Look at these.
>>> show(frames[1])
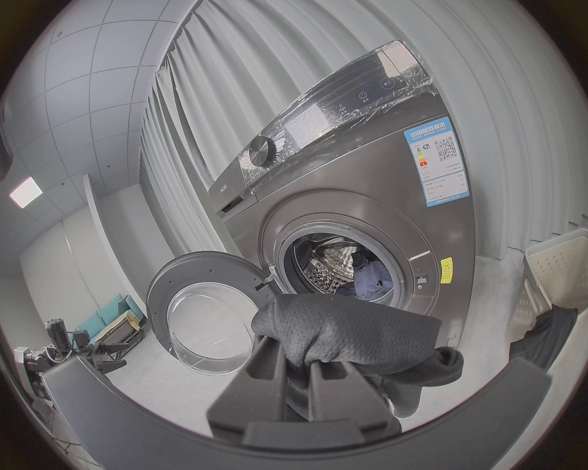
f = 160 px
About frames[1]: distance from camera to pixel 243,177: 346 mm.
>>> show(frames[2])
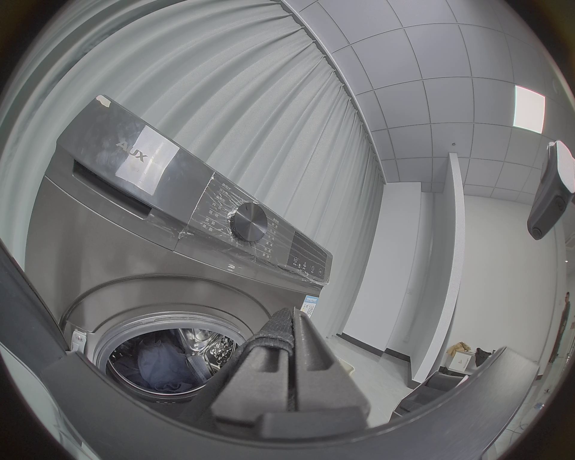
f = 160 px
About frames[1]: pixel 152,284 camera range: 357 mm.
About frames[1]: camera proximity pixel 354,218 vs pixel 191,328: Pixel 354,218.
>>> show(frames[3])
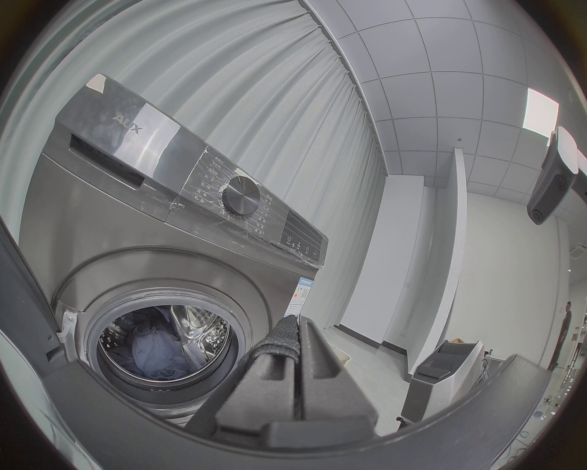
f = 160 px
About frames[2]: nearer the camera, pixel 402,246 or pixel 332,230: Pixel 332,230.
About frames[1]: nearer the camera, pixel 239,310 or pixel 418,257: Pixel 418,257.
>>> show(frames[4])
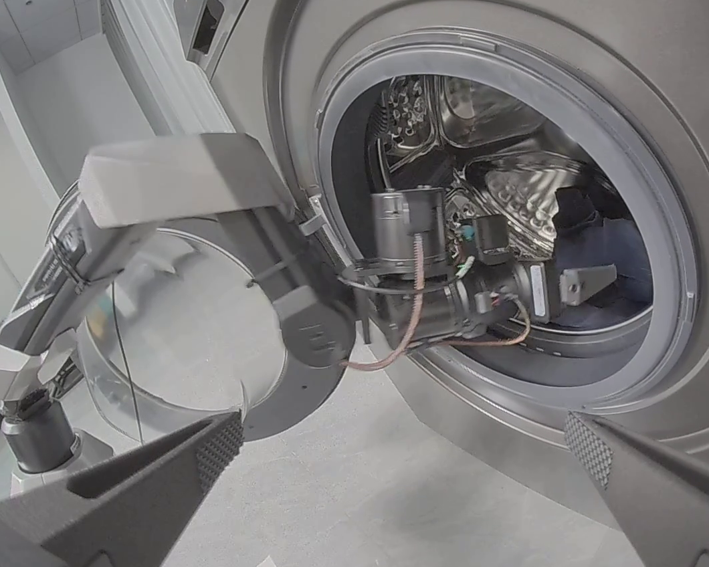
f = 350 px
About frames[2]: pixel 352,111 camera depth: 1658 mm.
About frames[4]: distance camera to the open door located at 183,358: 475 mm.
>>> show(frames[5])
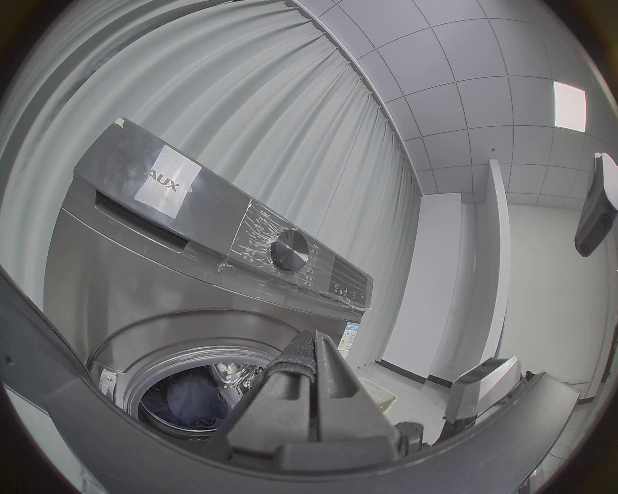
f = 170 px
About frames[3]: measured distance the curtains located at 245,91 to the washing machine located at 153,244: 948 mm.
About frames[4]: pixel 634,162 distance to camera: 109 mm.
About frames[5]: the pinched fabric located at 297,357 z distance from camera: 59 mm.
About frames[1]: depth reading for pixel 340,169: 232 mm.
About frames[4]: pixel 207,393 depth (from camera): 514 mm.
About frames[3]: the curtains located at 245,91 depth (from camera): 670 mm.
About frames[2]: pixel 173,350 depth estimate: 361 mm.
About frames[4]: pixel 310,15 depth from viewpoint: 196 mm.
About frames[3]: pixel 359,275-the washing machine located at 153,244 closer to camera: The washing machine located at 153,244.
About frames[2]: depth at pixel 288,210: 1032 mm.
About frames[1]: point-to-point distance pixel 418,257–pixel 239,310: 467 mm.
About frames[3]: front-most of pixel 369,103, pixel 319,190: Pixel 319,190.
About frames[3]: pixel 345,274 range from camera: 1947 mm.
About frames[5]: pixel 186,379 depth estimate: 350 mm.
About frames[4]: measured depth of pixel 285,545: 612 mm.
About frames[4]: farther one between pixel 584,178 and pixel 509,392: Pixel 584,178.
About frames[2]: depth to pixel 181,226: 171 mm.
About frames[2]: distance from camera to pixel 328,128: 1283 mm.
